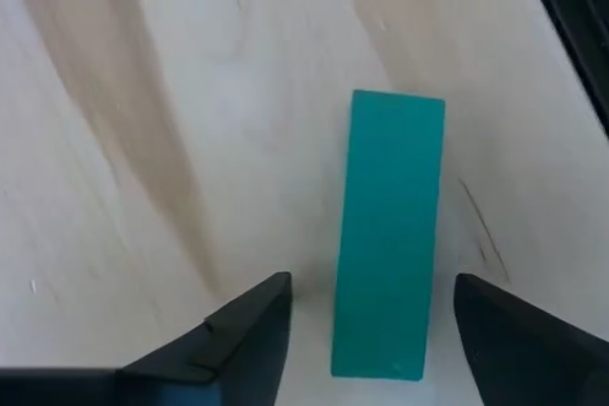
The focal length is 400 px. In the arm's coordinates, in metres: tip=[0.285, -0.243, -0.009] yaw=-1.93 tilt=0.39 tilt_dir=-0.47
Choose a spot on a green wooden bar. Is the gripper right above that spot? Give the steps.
Green wooden bar: pixel (391, 233)
Going straight down, the gripper lands at: (379, 293)
Error right in the picture ≈ 0.001 m
Error up in the picture ≈ 0.017 m
Picture right, in the arm's axes = (cos(yaw), sin(yaw)) = (cos(-1.93), sin(-1.93)) = (-0.352, -0.936)
Picture up, in the arm's axes = (-sin(yaw), cos(yaw)) = (0.936, -0.352)
Move = error right · picture right + error up · picture up = 0.001 · (-0.352, -0.936) + 0.017 · (0.936, -0.352) = (0.016, -0.007) m
Target = tip + move = (0.285, -0.243) + (0.016, -0.007) = (0.301, -0.250) m
Length of the move = √(0.016² + (-0.007)²) = 0.017 m
Lined up (within 0.02 m)? 0.017 < 0.02, so yes
